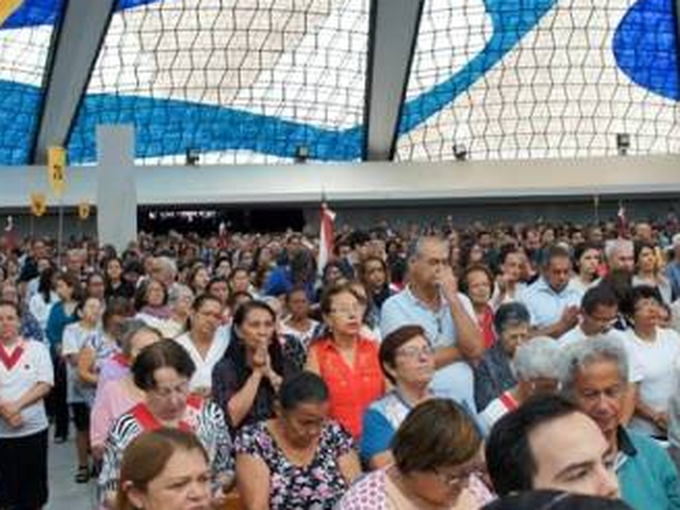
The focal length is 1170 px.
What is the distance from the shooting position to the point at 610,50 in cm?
3867

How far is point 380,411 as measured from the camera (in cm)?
582

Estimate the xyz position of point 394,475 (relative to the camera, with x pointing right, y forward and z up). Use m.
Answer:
(0.19, 4.02, -0.76)

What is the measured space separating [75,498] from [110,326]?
1563 millimetres

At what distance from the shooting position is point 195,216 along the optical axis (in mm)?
44380

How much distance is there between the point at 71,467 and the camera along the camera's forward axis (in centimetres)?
1173

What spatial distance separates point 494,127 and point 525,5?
19.7ft

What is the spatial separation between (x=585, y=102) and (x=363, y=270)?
101 feet

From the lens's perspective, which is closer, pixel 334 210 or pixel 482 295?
pixel 482 295

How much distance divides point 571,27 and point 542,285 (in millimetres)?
29231

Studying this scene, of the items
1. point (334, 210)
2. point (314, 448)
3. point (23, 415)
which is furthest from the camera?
point (334, 210)

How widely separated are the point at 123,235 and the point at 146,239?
13.9ft

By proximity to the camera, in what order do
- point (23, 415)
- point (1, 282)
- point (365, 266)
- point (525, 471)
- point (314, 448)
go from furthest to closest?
1. point (1, 282)
2. point (365, 266)
3. point (23, 415)
4. point (314, 448)
5. point (525, 471)

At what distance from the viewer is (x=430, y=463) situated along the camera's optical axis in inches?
153

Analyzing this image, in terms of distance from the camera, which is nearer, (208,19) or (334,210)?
(208,19)

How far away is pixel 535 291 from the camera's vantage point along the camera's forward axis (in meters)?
10.2

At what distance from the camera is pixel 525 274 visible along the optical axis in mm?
12146

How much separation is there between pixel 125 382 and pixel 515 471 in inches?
162

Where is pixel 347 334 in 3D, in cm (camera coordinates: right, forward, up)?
(5, 718, -49)

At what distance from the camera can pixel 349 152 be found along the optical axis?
43.1 m

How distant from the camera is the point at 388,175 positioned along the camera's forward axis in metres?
42.0

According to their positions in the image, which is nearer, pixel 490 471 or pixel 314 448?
pixel 490 471

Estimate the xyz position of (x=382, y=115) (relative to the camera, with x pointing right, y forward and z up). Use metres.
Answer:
(1.49, 40.80, 4.90)
